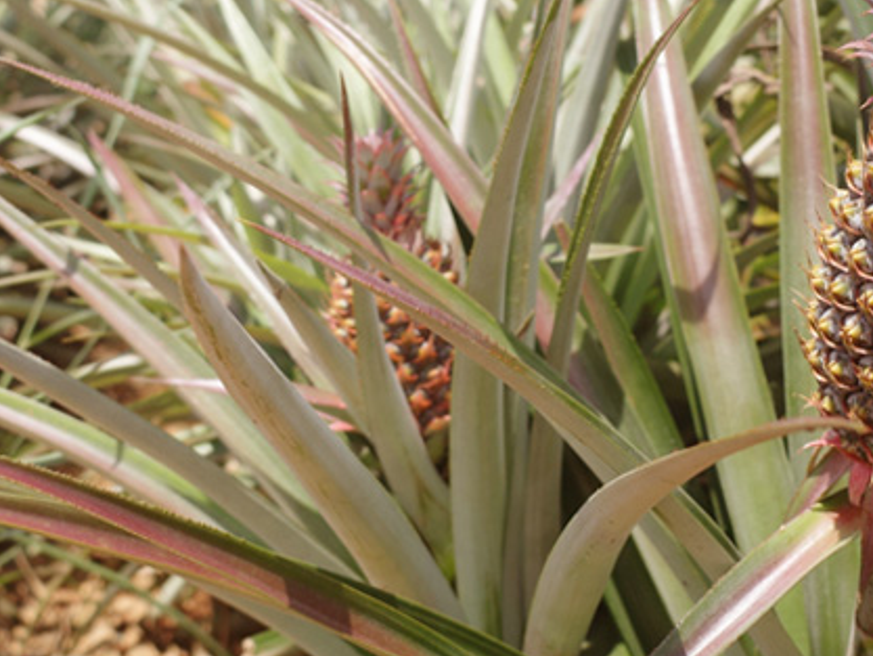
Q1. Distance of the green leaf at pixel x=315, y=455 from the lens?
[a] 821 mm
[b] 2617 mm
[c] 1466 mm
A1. a

